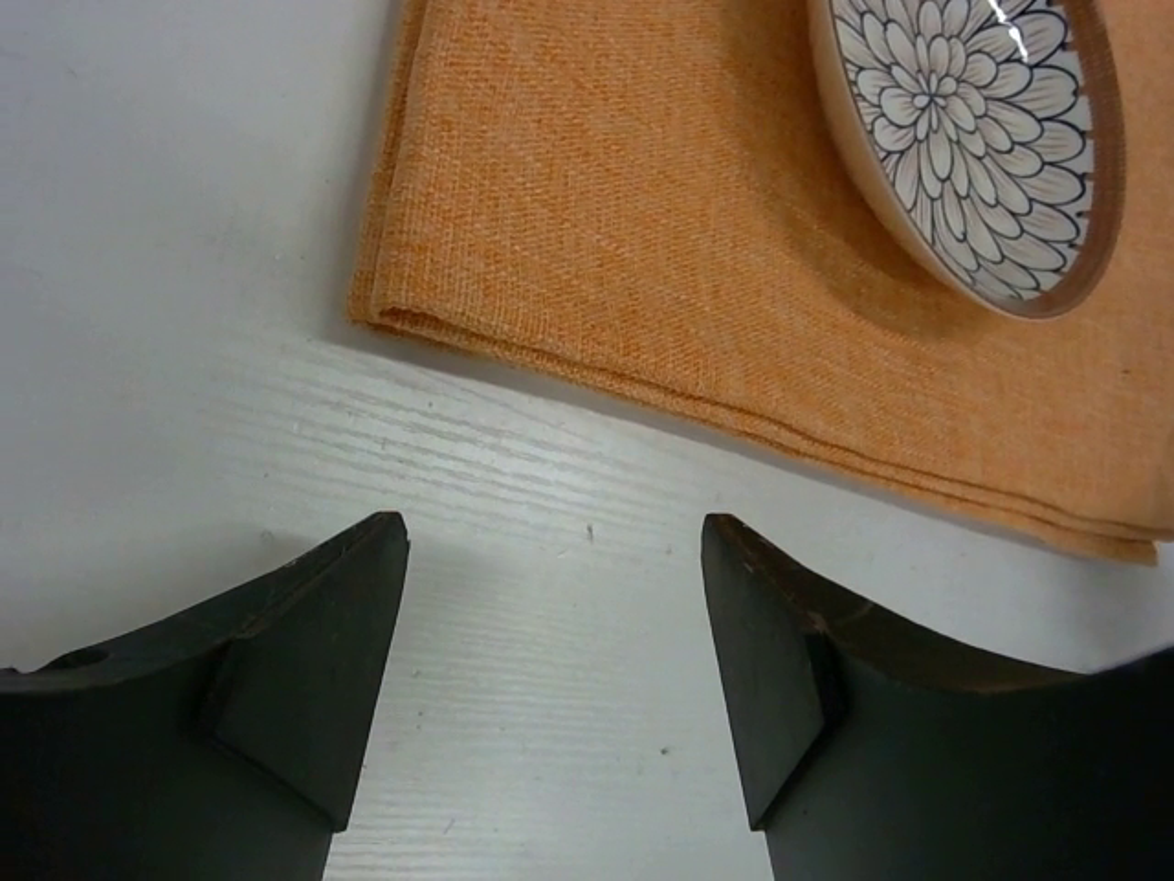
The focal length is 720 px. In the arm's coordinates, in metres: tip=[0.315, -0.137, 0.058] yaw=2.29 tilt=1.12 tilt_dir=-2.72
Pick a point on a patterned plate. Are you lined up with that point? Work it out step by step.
Patterned plate: at (973, 109)
Where the gripper would land, going straight down: (469, 535)
Error right in the picture ~ 0.225 m
Error up in the picture ~ 0.190 m
Picture right, in the arm's axes = (cos(yaw), sin(yaw)) = (cos(2.29), sin(2.29)) = (-0.659, 0.752)
Picture up, in the arm's axes = (-sin(yaw), cos(yaw)) = (-0.752, -0.659)
Move = error right * picture right + error up * picture up = 0.225 * (-0.659, 0.752) + 0.190 * (-0.752, -0.659) = (-0.291, 0.044) m
Target = tip + move = (0.315, -0.137) + (-0.291, 0.044) = (0.024, -0.093) m
Distance to move = sqrt((-0.291)**2 + 0.044**2) = 0.294 m
Lined up (within 0.02 m)? 0.294 >= 0.02, so no
